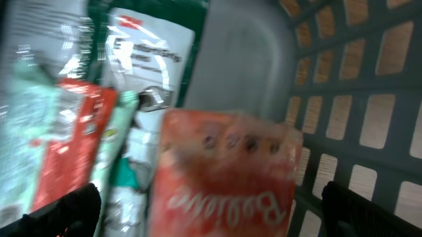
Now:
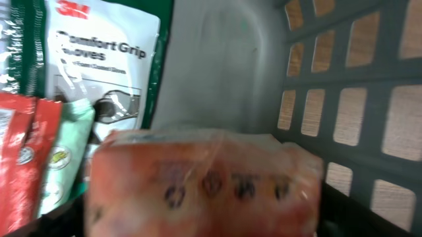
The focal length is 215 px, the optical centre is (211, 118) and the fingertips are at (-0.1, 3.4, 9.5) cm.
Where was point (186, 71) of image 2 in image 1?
[211, 75]
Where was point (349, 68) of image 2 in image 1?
[341, 80]
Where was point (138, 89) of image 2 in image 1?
[173, 86]
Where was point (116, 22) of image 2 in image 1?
[160, 33]
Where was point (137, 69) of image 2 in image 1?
[173, 71]
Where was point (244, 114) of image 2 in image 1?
[256, 114]
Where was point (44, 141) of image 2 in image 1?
[103, 119]
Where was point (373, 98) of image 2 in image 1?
[356, 103]
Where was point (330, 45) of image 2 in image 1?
[329, 62]
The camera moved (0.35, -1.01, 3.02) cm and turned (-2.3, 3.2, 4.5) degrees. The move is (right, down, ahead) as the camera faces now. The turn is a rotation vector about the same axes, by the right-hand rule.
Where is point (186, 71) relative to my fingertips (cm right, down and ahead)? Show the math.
In image 1: (211, 75)
Lens distortion: small
Corrected for the turn = (211, 75) rotated by (2.3, -3.2, -4.5) degrees = (195, 66)
Disparity in x = 195 − 186 = 9 px, too small to triangulate
Depth by eye ≈ 14.5 cm
Right of the camera = (x − centre x) × depth ÷ focal length = (186 − 211) × 14.5 ÷ 215 = -1.7 cm
Down from the camera = (y − centre y) × depth ÷ focal length = (71 − 118) × 14.5 ÷ 215 = -3.2 cm
From the fingertips = (right, down, depth) − fingertips = (-1.7, -3.2, 14.5) − (-0.1, 3.4, 9.5) = (-1.6, -6.6, 5.0) cm
Would the fingertips close on that exact spot? no
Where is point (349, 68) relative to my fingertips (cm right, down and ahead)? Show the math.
In image 1: (341, 80)
Lens distortion: small
Corrected for the turn = (341, 80) rotated by (2.3, -3.2, -4.5) degrees = (323, 63)
Disparity in x = 323 − 349 = -26 px
Pixels from centre = 323 − 211 = 112 px
Depth = (focal length × move right − pixels from centre × move ahead) ÷ disparity = (215 × 0.35 − 112 × 3.02) ÷ (-26) = (75.25 − 338.24) ÷ (-26) = -262.99 ÷ (-26) = 10.1 cm
Right of the camera = (x − centre x) × depth ÷ focal length = (349 − 211) × 10.1 ÷ 215 = 6.5 cm
Down from the camera = (y − centre y) × depth ÷ focal length = (68 − 118) × 10.1 ÷ 215 = -2.3 cm
From the fingertips = (right, down, depth) − fingertips = (6.5, -2.3, 10.1) − (-0.1, 3.4, 9.5) = (6.6, -5.7, 0.6) cm
Would the fingertips close on that exact spot? no
